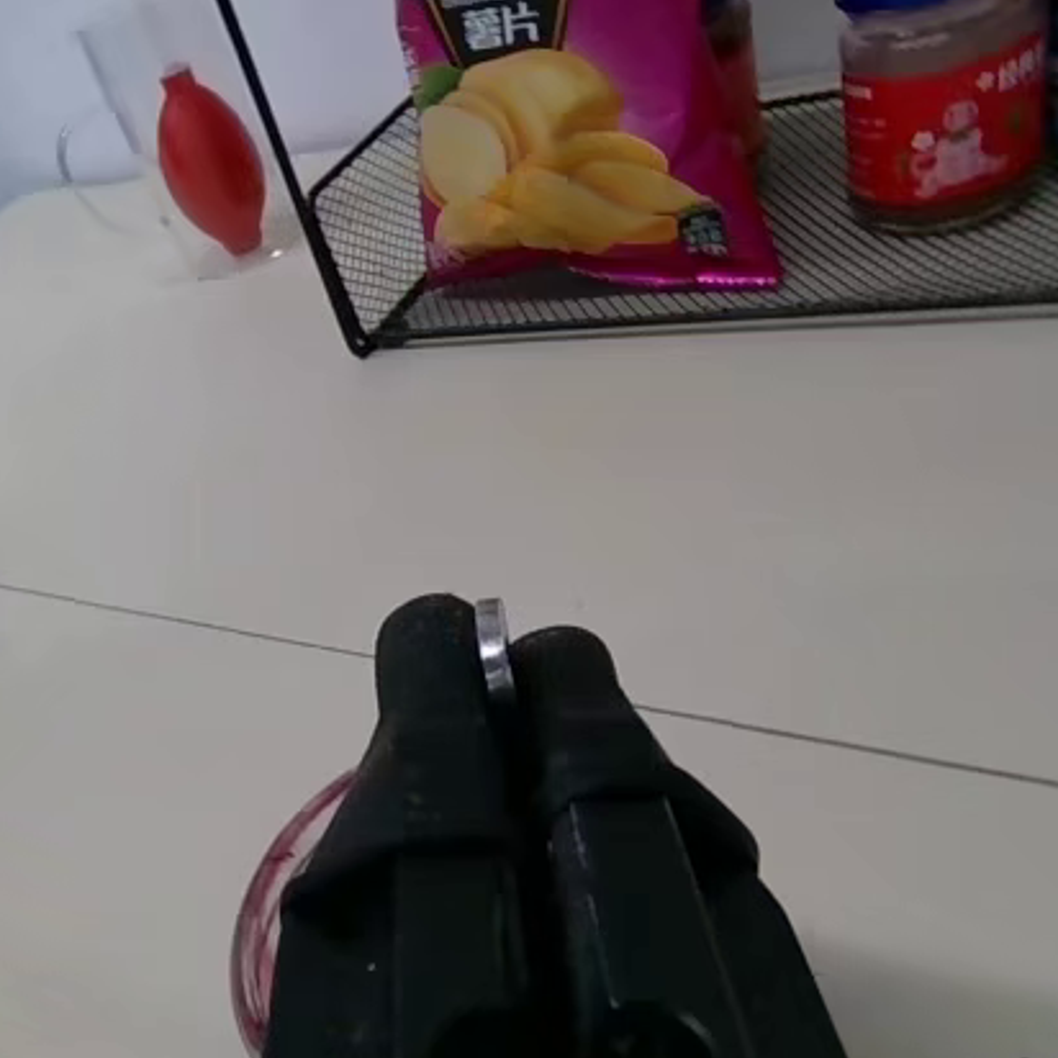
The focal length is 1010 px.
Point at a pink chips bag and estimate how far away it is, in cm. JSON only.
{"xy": [576, 145], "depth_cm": 33.4}
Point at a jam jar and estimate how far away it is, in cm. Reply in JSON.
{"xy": [943, 65], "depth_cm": 31.0}
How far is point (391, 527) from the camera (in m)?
0.323
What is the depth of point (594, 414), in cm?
33.4
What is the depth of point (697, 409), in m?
0.316
